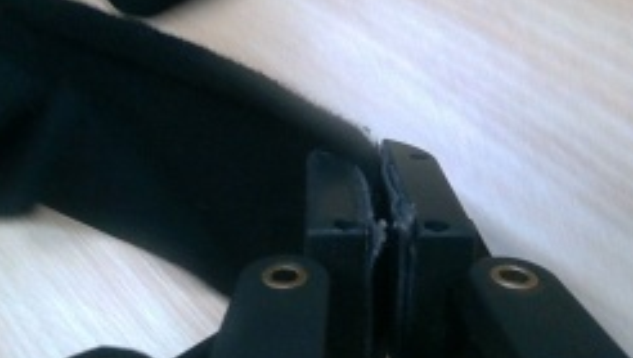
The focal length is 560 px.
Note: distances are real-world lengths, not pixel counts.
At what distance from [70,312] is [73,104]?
71 millimetres

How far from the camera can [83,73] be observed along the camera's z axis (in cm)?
19.1

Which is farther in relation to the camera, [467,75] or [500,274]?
[467,75]

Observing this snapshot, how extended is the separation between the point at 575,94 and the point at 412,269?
4.12 inches

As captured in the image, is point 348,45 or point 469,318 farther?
point 348,45

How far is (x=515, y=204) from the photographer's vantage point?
0.476 feet

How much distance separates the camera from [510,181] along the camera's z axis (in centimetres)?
14.8

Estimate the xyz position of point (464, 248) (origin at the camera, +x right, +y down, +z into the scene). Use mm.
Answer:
(20, 9, 76)

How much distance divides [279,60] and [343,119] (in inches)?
1.42

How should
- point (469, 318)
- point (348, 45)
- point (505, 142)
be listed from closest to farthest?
point (469, 318)
point (505, 142)
point (348, 45)

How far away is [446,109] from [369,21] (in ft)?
0.140

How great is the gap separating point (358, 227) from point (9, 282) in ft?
0.429

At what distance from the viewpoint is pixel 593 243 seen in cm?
13.7

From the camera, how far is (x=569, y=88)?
0.157m

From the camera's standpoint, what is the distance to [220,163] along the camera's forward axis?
0.544 ft

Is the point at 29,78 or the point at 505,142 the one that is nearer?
the point at 505,142

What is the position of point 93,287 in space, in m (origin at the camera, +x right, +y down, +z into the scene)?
(-0.063, 0.031, 0.158)

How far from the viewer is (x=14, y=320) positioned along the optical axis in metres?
0.158

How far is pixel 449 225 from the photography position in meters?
0.078

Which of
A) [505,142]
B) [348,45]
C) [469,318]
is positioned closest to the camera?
[469,318]

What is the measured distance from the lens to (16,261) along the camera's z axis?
167mm

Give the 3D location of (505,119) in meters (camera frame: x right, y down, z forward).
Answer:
(0.053, -0.017, 0.157)

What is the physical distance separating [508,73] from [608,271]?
0.204 feet
